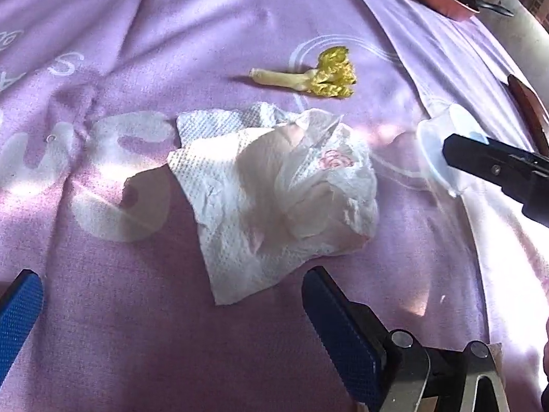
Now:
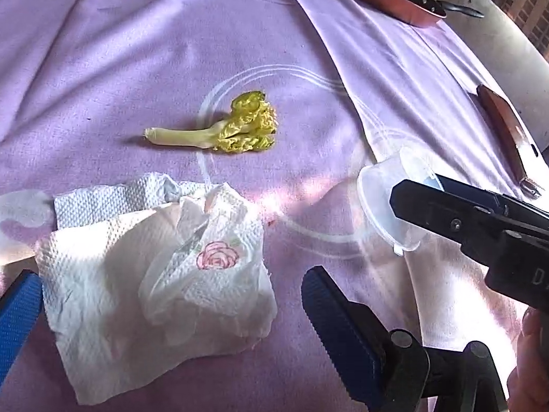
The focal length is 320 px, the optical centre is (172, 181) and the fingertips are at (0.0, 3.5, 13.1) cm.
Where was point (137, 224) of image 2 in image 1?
[262, 136]
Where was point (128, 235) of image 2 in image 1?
[256, 144]
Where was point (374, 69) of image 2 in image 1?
[421, 49]
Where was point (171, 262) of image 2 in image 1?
[306, 158]
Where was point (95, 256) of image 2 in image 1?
[230, 159]
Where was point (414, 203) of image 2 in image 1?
[462, 153]
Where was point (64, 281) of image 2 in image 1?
[205, 178]
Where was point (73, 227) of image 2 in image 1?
[201, 139]
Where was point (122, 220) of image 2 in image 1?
[249, 132]
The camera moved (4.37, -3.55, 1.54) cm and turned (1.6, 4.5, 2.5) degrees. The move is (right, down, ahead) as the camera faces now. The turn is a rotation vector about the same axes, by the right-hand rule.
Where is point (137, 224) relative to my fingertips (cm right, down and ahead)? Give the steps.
Match in image 1: (262, 136)
Lens distortion: small
Corrected for the turn = (262, 136) rotated by (-1.6, -4.5, -2.5) degrees = (233, 143)
Parallax in x = 233 - 137 = 96 px
Pixels from centre = 233 - 172 = 61 px
Depth = (focal length · move right - pixels from centre · move ahead) / parallax = (320 · 4.37 - 61 · 1.54) / 96 = (1398.4 - 93.94) / 96 = 1304.46 / 96 = 13.6 cm
Right of the camera = (x - centre x) · depth / focal length = (137 - 172) · 13.6 / 320 = -1.5 cm
Down from the camera = (y - centre y) · depth / focal length = (224 - 181) · 13.6 / 320 = 1.8 cm
Offset = (right, down, depth) - fingertips = (-1.5, 1.8, 13.6) - (0.0, 3.5, 13.1) = (-1.5, -1.7, 0.5) cm
If I closed now, would that point be between the fingertips? maybe
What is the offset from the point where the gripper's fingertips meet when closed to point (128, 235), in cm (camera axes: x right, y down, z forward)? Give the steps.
Match in image 1: (256, 144)
Lens distortion: small
Corrected for the turn = (256, 144) rotated by (-1.6, -4.5, -2.5) degrees = (228, 151)
Parallax in x = 228 - 128 = 100 px
Pixels from centre = 228 - 172 = 56 px
Depth = (focal length · move right - pixels from centre · move ahead) / parallax = (320 · 4.37 - 56 · 1.54) / 100 = (1398.4 - 86.24) / 100 = 1312.16 / 100 = 13.1 cm
Right of the camera = (x - centre x) · depth / focal length = (128 - 172) · 13.1 / 320 = -1.8 cm
Down from the camera = (y - centre y) · depth / focal length = (235 - 181) · 13.1 / 320 = 2.2 cm
Offset = (right, down, depth) - fingertips = (-1.8, 2.2, 13.1) - (0.0, 3.5, 13.1) = (-1.8, -1.3, 0.0) cm
If I closed now, would that point be between the fingertips? maybe
